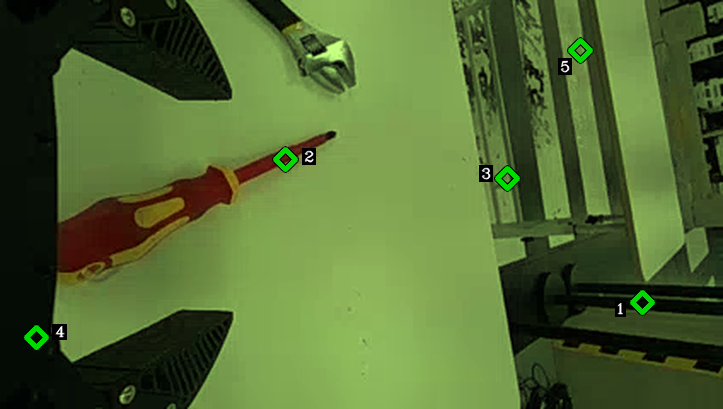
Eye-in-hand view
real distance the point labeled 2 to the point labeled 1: 2.15 m
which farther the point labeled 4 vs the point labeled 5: the point labeled 5
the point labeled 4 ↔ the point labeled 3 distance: 2.08 m
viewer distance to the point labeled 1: 1.80 m
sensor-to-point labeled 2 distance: 0.26 m
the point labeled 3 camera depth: 1.99 m
